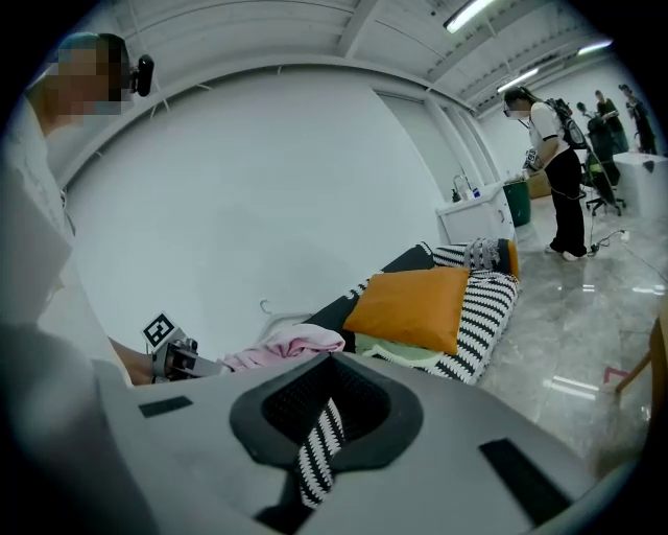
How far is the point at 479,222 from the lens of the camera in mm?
1006

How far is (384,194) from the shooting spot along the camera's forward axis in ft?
3.598

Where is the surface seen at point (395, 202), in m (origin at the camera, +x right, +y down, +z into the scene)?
(0.466, -0.523, 1.128)

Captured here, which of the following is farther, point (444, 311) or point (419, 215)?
point (419, 215)

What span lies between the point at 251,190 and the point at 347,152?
0.739 meters

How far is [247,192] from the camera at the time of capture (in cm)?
77.9

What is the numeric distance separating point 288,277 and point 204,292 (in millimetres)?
472

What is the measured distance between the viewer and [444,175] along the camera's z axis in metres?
1.705

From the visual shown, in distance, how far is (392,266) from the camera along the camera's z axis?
1051 millimetres

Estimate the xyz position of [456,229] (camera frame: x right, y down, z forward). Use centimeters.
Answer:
(111.8, -36.9, 121.8)

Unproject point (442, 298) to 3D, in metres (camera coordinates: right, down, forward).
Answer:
(0.384, 0.104, 0.499)

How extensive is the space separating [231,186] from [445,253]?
1464mm

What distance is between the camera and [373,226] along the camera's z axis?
1048mm

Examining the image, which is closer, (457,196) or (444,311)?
(444,311)

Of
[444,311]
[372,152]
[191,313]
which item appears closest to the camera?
[444,311]

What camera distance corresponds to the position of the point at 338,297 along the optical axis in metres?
0.946

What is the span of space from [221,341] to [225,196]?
800mm

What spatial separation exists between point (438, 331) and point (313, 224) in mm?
810

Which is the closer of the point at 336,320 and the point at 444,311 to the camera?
the point at 444,311

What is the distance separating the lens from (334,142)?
0.973m

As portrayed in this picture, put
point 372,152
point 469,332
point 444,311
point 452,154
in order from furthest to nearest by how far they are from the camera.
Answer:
point 452,154
point 372,152
point 469,332
point 444,311

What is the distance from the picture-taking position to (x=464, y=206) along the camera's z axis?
1.055m

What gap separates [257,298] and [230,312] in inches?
6.71
